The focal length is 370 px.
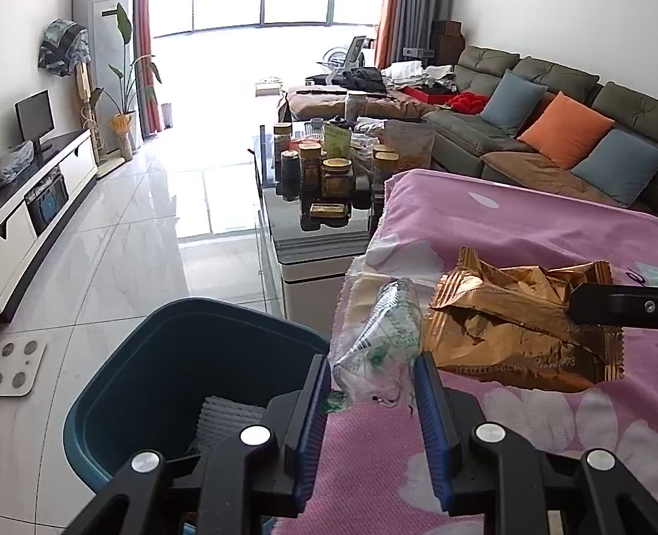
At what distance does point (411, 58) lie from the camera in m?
2.93

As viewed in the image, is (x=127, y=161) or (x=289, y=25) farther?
(x=289, y=25)

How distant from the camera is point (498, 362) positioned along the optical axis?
0.14m

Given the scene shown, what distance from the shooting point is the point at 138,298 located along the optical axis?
133.6cm

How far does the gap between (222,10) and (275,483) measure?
4.95 meters

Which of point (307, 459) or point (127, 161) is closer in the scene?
point (307, 459)

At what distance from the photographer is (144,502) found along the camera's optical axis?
0.176 feet

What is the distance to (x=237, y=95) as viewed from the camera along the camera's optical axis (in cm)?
402.7

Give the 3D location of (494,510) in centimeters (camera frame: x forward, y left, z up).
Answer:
(5.1, -2.8, -4.4)

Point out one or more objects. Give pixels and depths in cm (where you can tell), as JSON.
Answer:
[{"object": "glass coffee table", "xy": [306, 225]}, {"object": "dark teal bin", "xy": [137, 382], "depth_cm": 29.7}, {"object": "white TV cabinet", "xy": [4, 255]}, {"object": "pink flowered tablecloth", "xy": [568, 419], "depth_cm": 16.4}]

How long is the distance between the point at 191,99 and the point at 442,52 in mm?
2772

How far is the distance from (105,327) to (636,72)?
9.002 ft

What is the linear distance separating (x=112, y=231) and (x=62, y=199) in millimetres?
419

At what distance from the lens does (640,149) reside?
110.3 centimetres

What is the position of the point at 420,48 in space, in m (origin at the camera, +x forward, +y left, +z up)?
(3.011, -0.817, 2.082)

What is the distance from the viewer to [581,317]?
0.13m

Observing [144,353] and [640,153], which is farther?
[640,153]

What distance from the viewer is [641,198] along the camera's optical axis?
44.64 inches
